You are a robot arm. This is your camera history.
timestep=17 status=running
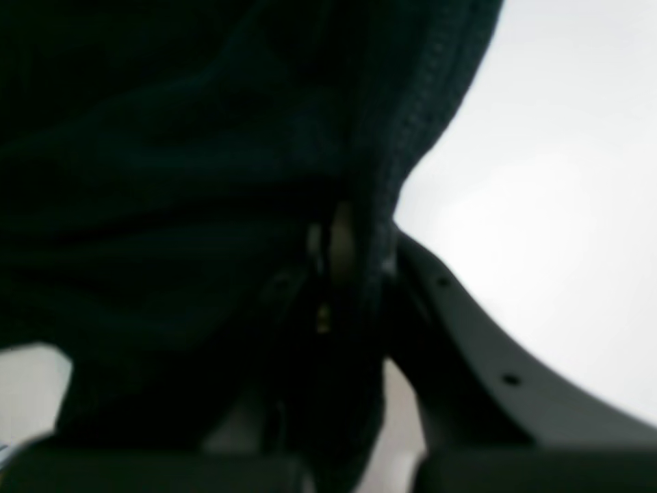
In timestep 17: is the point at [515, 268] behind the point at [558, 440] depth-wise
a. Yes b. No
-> a.
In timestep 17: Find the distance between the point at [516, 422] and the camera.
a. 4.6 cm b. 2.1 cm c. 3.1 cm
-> a.
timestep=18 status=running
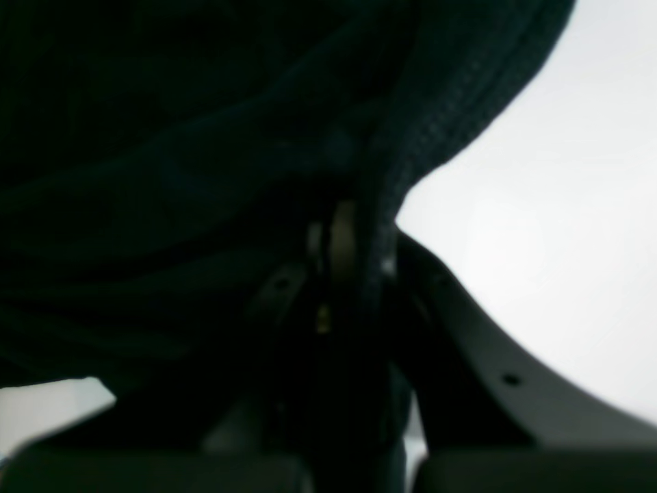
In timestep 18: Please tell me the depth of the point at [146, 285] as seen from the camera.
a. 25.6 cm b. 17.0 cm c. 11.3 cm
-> b.
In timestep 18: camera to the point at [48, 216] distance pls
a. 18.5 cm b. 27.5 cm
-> a.
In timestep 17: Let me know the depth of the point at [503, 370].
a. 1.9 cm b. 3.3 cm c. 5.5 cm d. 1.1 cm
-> c.
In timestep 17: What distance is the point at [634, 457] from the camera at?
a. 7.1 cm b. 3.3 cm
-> b.
